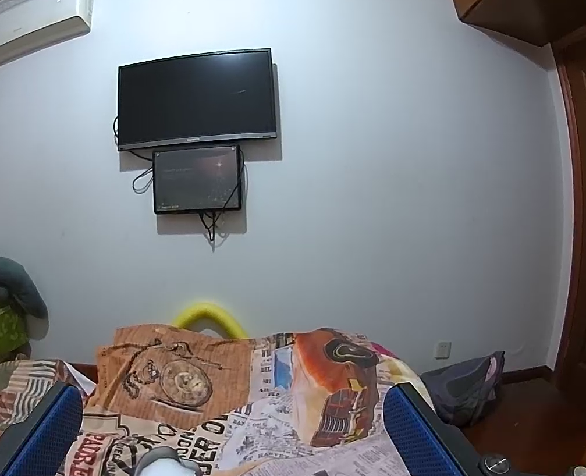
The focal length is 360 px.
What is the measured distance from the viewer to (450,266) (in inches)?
66.38

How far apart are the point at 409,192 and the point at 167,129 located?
1.141 meters

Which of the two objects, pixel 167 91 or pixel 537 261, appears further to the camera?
pixel 537 261

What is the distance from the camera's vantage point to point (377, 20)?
62.41 inches

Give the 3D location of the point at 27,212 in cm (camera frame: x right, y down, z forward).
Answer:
(-138.7, -18.3, 152.6)

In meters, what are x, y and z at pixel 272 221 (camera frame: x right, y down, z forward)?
(-0.093, -0.072, 1.616)

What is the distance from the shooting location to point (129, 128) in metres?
1.470

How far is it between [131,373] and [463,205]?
1630 mm

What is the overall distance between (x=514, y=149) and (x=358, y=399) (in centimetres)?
167.8

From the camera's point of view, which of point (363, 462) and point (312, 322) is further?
point (312, 322)

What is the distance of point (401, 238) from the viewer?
1659 millimetres

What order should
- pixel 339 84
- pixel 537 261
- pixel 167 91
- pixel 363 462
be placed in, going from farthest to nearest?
1. pixel 537 261
2. pixel 339 84
3. pixel 167 91
4. pixel 363 462

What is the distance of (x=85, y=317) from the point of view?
5.197ft

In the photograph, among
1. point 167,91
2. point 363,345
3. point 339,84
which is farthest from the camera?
point 339,84

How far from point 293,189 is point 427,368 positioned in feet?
3.737

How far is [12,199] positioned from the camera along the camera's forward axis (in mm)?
1514

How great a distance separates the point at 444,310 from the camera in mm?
1701

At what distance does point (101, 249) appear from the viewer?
1.571m

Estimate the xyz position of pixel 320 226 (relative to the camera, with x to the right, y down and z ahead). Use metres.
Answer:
(0.124, -0.055, 1.630)

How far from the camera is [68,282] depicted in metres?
1.567

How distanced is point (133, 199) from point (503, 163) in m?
1.898

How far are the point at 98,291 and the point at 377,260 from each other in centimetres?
136.7
